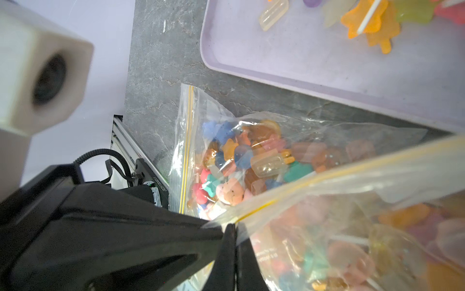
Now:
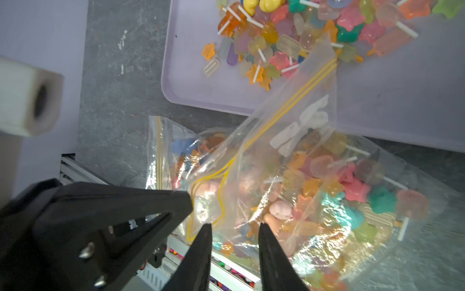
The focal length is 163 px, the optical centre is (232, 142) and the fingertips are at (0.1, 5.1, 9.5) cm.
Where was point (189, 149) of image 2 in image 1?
[224, 137]
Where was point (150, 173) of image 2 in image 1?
[177, 155]
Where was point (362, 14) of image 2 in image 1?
out of view
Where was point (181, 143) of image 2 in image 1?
[214, 126]
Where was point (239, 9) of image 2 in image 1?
out of view
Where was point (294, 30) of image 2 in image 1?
out of view
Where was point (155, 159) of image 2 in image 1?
[183, 139]
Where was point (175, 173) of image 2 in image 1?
[203, 162]
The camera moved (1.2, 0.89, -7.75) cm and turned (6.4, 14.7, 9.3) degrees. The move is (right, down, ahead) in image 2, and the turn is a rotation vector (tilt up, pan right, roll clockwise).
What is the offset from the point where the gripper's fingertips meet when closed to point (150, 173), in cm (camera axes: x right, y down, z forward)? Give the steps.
Same point in image 1: (177, 155)
Lens distortion: small
Without the rotation = (177, 155) rotated by (-6.4, -14.7, -9.3) degrees = (128, 190)
Parallax in x = 128 - 150 = -22 px
Pixels from centre = 128 - 232 = -104 px
Depth = (focal length * move right - pixels from centre * move ahead) / parallax = (163 * 1.2 - (-104) * (-7.75)) / (-22) = (195.6 - 806) / (-22) = -610.4 / (-22) = 27.7 cm
Right of the camera ≈ -14.0 cm
Down from the camera ≈ 5.0 cm
Offset = (right, down, depth) - fingertips = (-14.0, 5.0, 27.7) - (0.1, 5.1, 9.5) = (-14.1, -0.1, 18.2) cm
Between the fingers? no
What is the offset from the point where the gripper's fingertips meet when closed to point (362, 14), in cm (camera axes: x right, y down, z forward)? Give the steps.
Same point in image 1: out of view, so can't triangulate
Estimated depth ≈ 15.0 cm
Right of the camera ≈ 11.9 cm
Down from the camera ≈ -11.0 cm
Offset = (right, down, depth) - fingertips = (11.9, -11.0, 15.0) - (0.1, 5.1, 9.5) = (11.8, -16.1, 5.5) cm
Between the fingers? no
